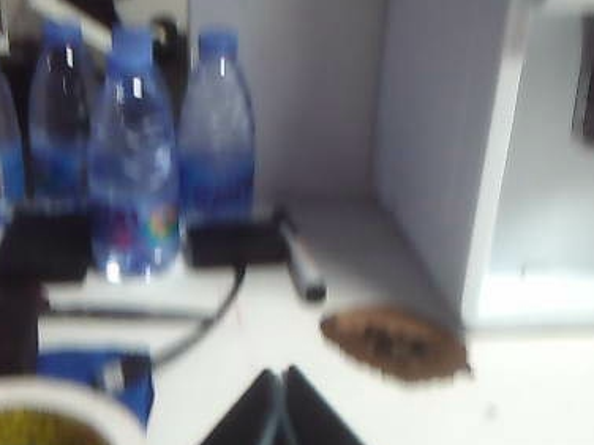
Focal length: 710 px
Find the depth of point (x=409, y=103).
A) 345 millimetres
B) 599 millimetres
B
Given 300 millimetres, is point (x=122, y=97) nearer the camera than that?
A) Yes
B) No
B
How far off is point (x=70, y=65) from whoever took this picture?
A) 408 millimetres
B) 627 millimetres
B
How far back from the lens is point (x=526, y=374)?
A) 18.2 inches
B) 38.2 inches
A
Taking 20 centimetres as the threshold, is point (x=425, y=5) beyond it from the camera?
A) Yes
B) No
A
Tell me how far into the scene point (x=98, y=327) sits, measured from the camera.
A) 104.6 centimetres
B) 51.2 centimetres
B
